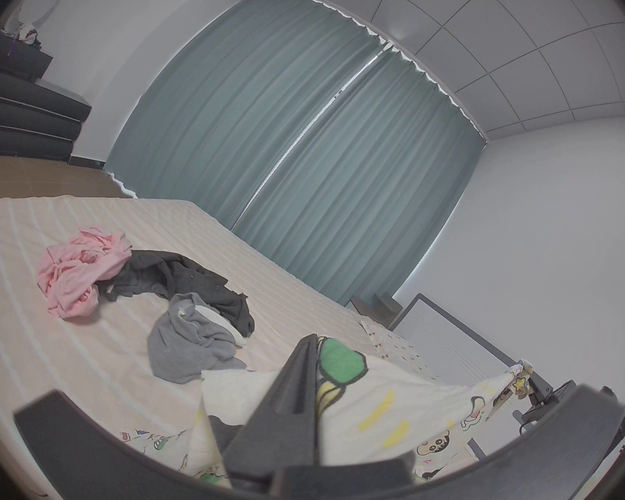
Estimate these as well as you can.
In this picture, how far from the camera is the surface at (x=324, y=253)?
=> 1657 millimeters.
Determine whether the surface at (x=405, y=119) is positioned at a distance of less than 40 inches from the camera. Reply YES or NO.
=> NO.
